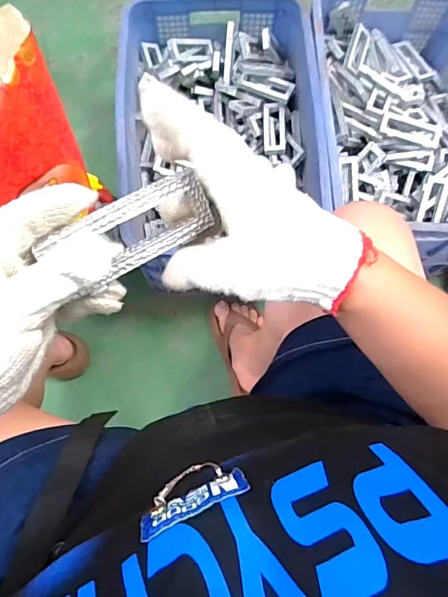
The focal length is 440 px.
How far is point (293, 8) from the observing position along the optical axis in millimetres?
831

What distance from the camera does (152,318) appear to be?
0.95 metres

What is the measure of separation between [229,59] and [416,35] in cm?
42.0

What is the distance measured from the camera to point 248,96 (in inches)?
35.23

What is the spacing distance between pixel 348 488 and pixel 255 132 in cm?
82.7

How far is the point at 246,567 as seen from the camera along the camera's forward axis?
0.567 ft

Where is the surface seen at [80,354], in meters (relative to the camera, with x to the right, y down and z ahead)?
(-0.297, 0.116, 0.904)

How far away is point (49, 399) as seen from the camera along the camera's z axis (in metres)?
0.89

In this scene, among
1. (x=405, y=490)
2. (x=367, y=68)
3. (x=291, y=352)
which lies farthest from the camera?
(x=367, y=68)

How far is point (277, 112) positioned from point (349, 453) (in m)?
0.81

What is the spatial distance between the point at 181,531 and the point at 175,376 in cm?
75.2

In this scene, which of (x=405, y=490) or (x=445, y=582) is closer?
(x=445, y=582)

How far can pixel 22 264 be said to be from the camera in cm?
25.5

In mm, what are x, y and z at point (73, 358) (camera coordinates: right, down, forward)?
(-306, 122, 891)

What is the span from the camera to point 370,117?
83.5 cm

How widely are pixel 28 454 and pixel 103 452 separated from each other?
2.86 inches

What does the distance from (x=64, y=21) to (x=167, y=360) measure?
987 mm

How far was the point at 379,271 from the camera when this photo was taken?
0.26 metres

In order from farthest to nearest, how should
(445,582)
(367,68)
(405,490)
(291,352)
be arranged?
(367,68), (291,352), (405,490), (445,582)

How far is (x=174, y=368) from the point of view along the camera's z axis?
0.94 m

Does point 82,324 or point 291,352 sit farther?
point 82,324

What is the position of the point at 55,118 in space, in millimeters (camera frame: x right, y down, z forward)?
(-216, -230, 560)
